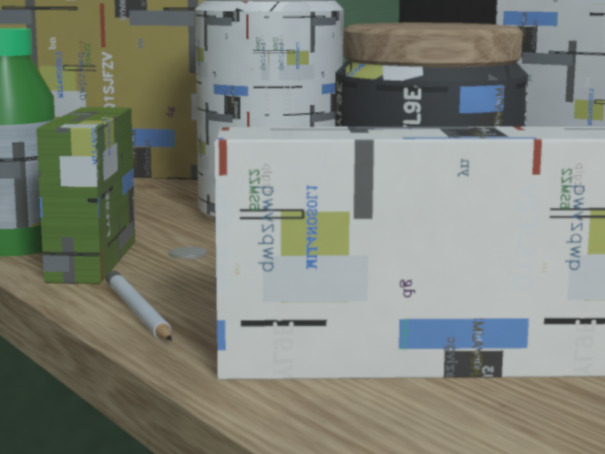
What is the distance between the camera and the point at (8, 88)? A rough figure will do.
roughly 56 cm

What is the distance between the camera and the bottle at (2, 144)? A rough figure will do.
roughly 56 cm

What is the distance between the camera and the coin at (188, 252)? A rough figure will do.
roughly 57 cm

